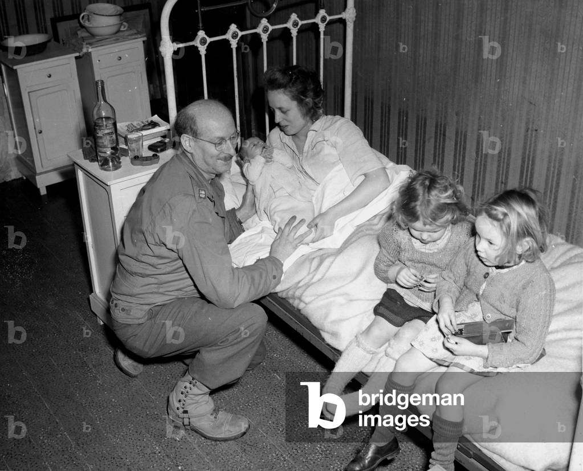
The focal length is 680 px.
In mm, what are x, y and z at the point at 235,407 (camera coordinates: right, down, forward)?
(-209, 637, 2516)

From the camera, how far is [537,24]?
2.66 m

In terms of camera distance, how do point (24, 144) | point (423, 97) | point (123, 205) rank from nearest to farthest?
point (123, 205)
point (423, 97)
point (24, 144)

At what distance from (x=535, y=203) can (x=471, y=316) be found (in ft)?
1.26

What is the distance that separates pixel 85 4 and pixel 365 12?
236 centimetres

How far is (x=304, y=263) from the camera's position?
2430 mm

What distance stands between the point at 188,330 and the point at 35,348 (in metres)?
0.94

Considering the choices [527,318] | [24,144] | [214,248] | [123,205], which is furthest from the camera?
[24,144]

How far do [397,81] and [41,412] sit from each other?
7.12 ft

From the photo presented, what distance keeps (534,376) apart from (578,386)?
114 millimetres

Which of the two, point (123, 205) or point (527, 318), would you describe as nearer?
point (527, 318)

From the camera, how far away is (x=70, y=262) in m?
3.47

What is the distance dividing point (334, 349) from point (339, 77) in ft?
6.07

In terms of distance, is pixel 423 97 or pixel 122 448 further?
pixel 423 97

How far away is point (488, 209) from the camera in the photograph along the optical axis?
70.6 inches

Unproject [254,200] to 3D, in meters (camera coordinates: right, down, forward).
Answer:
(-0.15, -0.14, 2.73)

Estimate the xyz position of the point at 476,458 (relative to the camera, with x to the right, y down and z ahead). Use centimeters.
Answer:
(50, 60, 184)

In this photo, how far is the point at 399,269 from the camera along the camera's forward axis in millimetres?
2111

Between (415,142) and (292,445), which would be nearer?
(292,445)

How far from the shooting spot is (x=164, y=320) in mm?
2295

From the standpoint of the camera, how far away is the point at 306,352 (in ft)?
9.11

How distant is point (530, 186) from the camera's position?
9.49 ft

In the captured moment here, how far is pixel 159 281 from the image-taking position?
231cm
